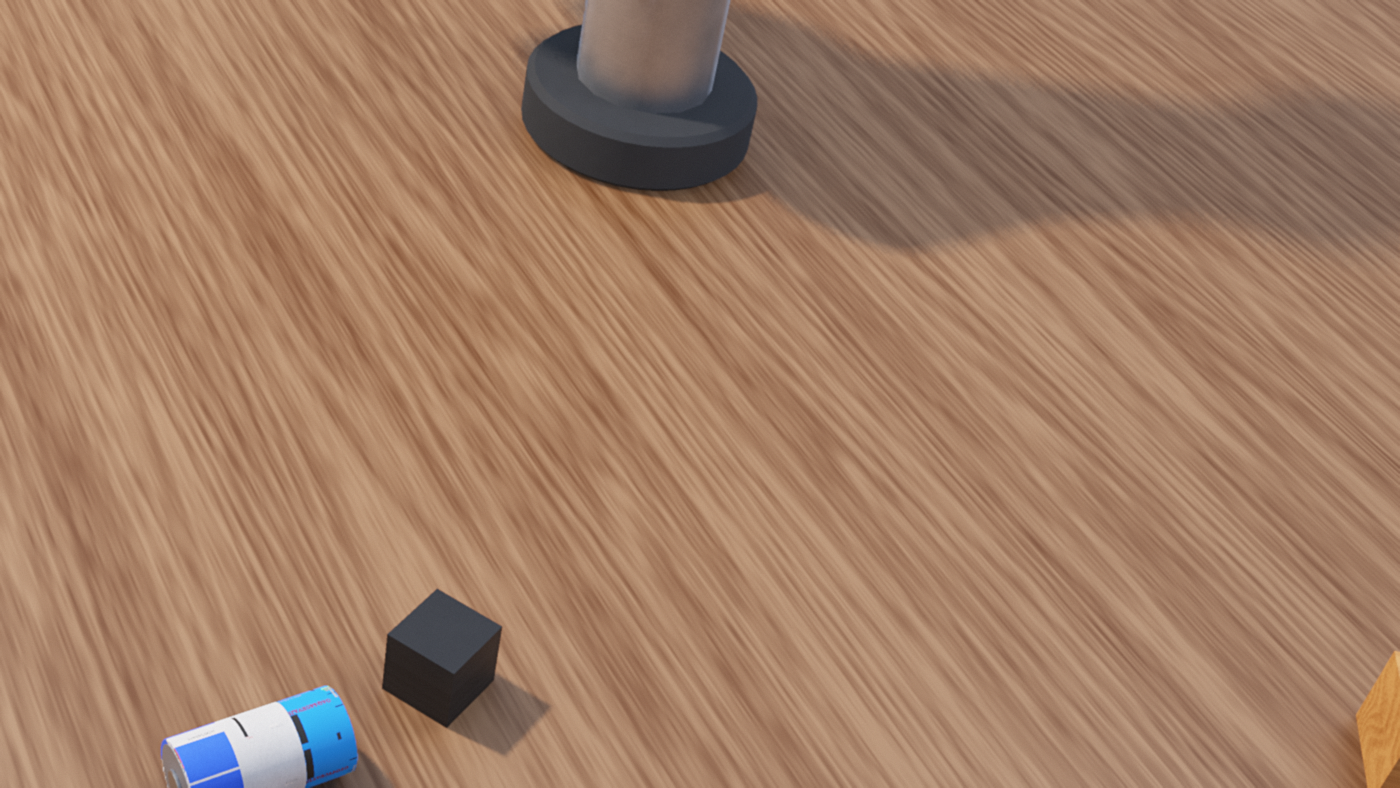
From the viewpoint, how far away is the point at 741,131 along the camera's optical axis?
3.378 feet

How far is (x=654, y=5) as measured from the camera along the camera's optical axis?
3.205 ft

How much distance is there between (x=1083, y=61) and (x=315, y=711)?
0.763 meters

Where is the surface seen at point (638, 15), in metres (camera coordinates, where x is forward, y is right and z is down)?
(0.981, -0.032, -0.199)

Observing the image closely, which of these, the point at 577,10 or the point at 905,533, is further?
the point at 577,10

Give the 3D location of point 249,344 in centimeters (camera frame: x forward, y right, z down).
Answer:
(86.5, -20.9, -2.3)

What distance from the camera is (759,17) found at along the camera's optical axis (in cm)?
119.9

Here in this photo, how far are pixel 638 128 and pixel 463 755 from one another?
413mm

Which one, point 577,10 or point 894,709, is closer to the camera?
point 894,709

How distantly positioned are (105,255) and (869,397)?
37.6cm

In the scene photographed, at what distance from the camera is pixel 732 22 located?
1188 millimetres

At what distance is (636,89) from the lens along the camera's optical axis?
3.310ft

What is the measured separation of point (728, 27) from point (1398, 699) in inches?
24.10

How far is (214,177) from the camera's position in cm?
96.1

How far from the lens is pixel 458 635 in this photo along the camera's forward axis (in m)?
0.709

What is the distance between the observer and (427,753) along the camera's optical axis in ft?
2.305

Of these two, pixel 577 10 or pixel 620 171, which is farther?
pixel 577 10
